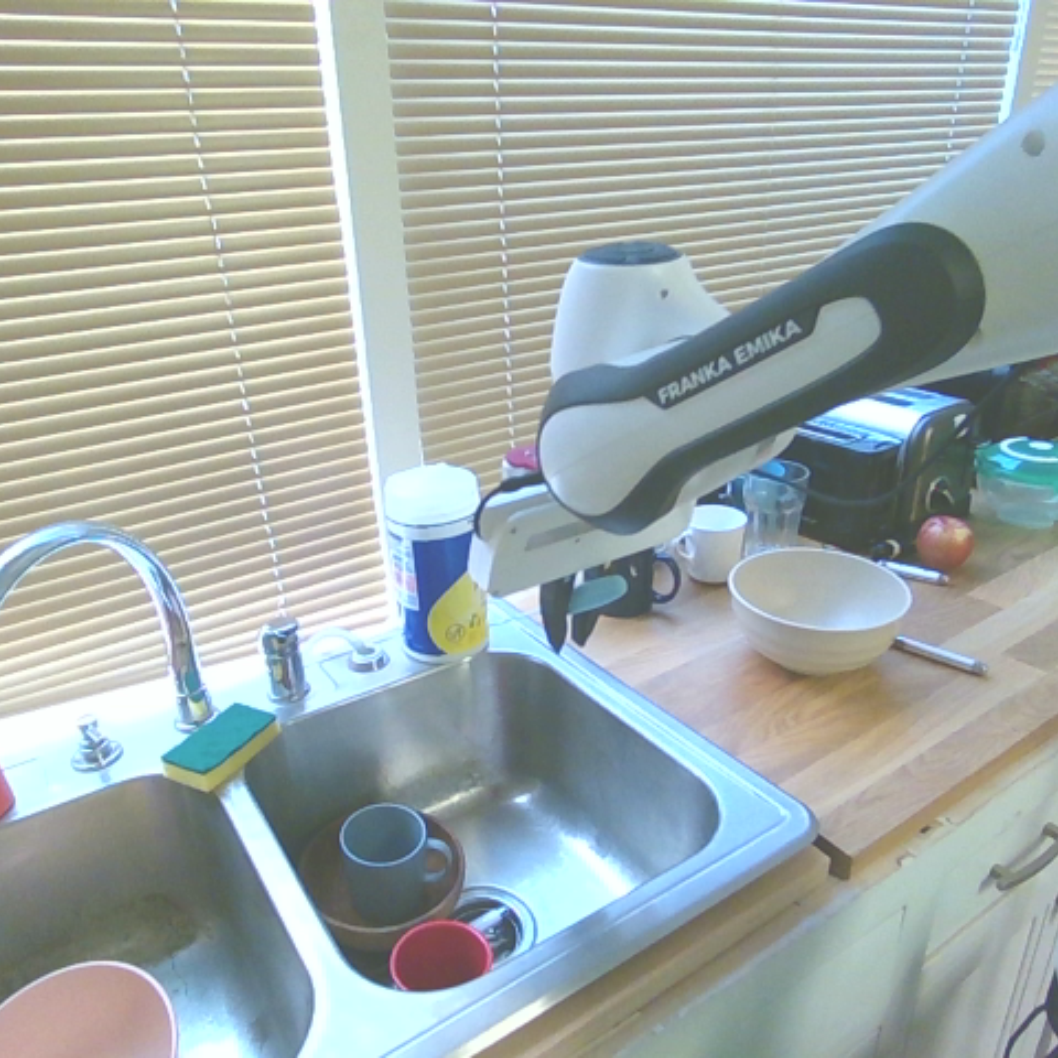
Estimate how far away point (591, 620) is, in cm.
76.3
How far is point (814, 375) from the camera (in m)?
0.406
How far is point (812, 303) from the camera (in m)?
0.396
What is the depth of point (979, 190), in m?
0.364
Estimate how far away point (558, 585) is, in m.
0.714
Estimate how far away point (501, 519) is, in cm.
63.7
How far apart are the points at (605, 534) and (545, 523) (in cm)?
6.5
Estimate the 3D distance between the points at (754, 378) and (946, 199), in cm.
10.7
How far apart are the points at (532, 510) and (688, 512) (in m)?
0.161
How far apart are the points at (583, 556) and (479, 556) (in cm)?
9.1
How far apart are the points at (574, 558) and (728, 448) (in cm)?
26.1
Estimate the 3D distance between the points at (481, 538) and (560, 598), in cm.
10.9
